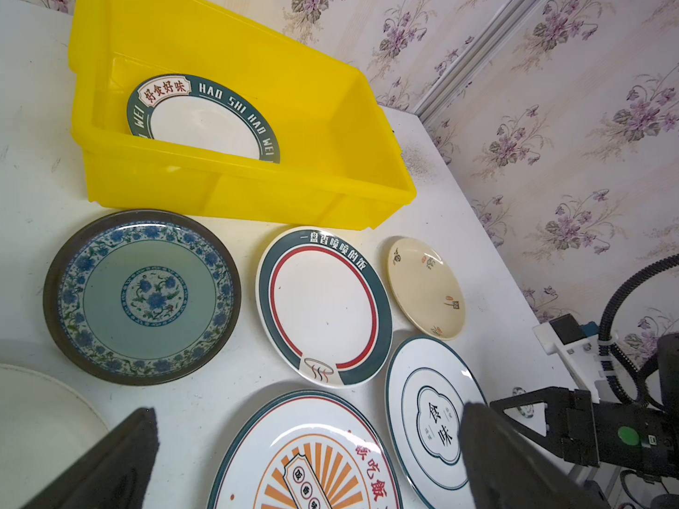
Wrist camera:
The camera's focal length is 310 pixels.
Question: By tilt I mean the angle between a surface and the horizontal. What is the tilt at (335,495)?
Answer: Roughly 2 degrees.

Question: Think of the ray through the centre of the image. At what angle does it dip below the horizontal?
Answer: Roughly 44 degrees.

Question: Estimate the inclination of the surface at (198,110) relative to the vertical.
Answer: Roughly 83 degrees.

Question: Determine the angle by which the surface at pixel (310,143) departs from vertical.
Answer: Roughly 88 degrees.

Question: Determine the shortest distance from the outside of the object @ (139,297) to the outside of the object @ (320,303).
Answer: Roughly 2 cm.

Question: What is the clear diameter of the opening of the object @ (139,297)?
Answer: Roughly 14 cm.

